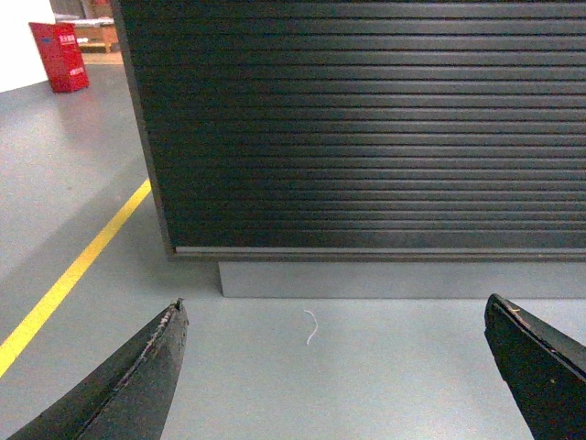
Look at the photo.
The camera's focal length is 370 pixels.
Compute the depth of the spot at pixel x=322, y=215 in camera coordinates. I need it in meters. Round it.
The depth is 0.75 m.
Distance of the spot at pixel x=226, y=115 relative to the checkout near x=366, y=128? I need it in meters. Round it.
About 0.25 m, straight-line.
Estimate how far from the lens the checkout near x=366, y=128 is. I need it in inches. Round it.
I'd estimate 26 in.
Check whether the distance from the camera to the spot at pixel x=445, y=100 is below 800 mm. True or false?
true
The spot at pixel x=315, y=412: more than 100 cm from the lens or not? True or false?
false
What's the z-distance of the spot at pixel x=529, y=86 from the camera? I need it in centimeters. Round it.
Depth: 62 cm.
